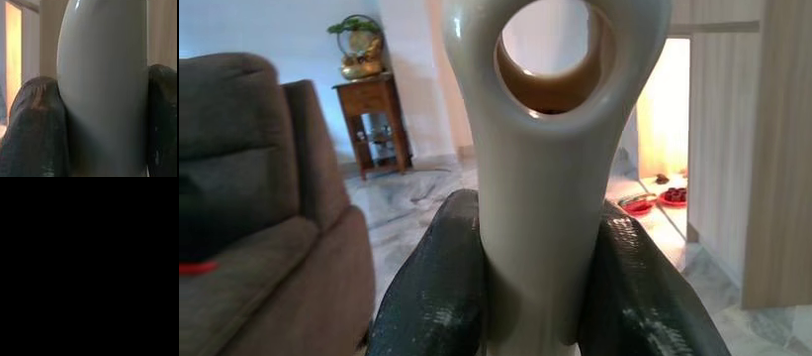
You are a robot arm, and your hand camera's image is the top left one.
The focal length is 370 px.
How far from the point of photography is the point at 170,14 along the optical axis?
1.004 meters

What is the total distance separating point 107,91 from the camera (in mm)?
78

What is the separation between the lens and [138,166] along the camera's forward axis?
0.289 feet

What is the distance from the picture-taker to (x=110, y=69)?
0.253 feet

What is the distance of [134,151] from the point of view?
0.278 ft

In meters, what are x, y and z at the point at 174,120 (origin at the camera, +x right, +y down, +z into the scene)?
(0.016, 0.006, 0.070)

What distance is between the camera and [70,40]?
0.076 metres

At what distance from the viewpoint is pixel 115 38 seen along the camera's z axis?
7.6cm

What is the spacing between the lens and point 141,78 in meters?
0.080

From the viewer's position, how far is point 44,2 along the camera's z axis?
2.997 ft
